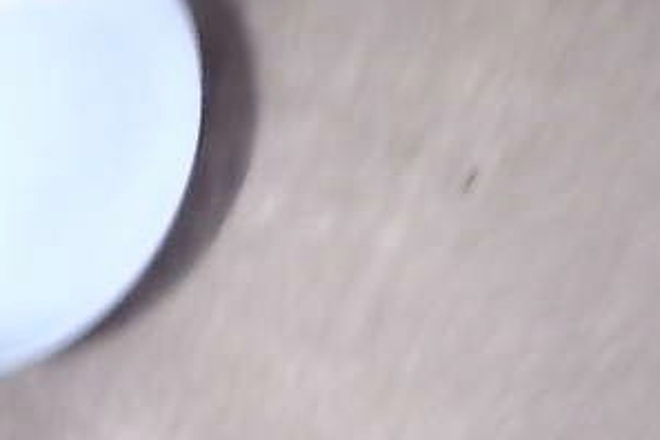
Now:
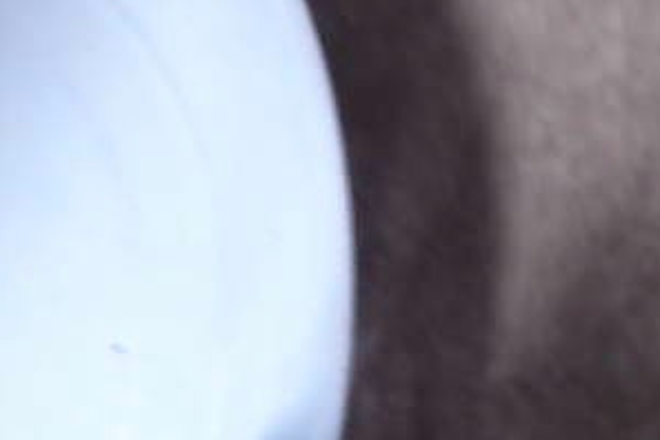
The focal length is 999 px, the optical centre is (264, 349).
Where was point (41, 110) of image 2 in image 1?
[92, 62]
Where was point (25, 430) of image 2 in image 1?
[82, 183]
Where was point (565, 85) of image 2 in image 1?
[281, 45]
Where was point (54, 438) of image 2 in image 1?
[94, 184]
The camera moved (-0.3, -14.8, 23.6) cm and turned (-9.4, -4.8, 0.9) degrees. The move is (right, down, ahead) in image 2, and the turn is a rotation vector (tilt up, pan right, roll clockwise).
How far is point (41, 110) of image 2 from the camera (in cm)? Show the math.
In image 1: (92, 62)
Lens distortion: small
Corrected for the turn = (92, 62) rotated by (9.4, 4.8, -0.9) degrees = (163, -119)
Disparity in y = -119 - 110 = -229 px
Pixels from centre = -119 - 349 = -468 px
Depth = (focal length * move down - pixels from centre * move ahead) / disparity = (999 * (-14.8) - (-468) * 23.6) / (-229) = (-14785.2 - (-11044.8)) / (-229) = -3740.4 / (-229) = 16.3 cm
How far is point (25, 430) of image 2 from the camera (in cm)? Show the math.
In image 1: (82, 183)
Lens distortion: small
Corrected for the turn = (82, 183) rotated by (9.4, 4.8, -0.9) degrees = (158, 14)
Disparity in y = 14 - 430 = -416 px
Pixels from centre = 14 - 349 = -335 px
Depth = (focal length * move down - pixels from centre * move ahead) / disparity = (999 * (-14.8) - (-335) * 23.6) / (-416) = (-14785.2 - (-7906)) / (-416) = -6879.2 / (-416) = 16.5 cm
